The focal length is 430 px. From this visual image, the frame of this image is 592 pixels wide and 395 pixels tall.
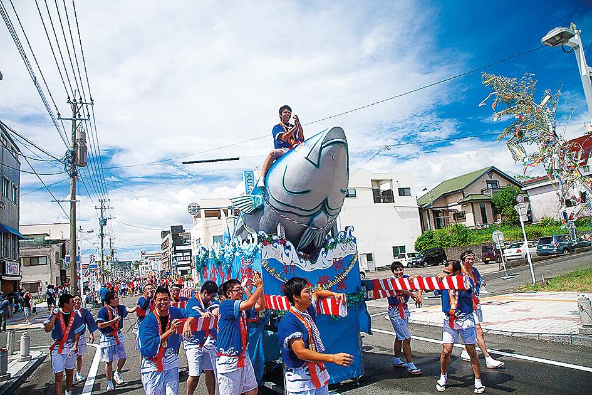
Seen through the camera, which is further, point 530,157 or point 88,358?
point 88,358

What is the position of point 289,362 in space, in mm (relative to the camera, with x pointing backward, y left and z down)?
(-3699, 60, 1436)

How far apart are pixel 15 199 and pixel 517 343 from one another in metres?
31.5

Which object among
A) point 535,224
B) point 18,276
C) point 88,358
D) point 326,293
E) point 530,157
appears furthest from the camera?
point 535,224

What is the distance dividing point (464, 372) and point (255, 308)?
3748 mm

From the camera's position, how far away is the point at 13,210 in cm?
2812

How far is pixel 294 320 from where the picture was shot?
372 cm

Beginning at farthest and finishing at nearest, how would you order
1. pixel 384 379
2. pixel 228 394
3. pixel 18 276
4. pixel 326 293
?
pixel 18 276, pixel 384 379, pixel 326 293, pixel 228 394

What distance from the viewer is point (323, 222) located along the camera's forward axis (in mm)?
6195

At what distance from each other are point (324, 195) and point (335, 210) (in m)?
0.50

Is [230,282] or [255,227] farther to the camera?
[255,227]

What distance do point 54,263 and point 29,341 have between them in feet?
121

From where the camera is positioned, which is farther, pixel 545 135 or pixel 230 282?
pixel 545 135

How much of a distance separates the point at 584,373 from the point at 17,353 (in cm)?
1286

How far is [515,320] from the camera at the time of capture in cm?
987

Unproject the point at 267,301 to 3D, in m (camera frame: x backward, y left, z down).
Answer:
(-5.62, 0.38, 1.38)

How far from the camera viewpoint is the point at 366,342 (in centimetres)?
955

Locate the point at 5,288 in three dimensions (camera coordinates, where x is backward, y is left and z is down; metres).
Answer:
(-26.58, 18.13, 5.66)

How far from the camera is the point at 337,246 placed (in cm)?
655

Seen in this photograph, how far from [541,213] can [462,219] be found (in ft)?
21.2

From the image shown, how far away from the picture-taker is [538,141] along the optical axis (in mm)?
7809

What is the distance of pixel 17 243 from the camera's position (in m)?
29.4

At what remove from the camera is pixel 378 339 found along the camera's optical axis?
977 centimetres
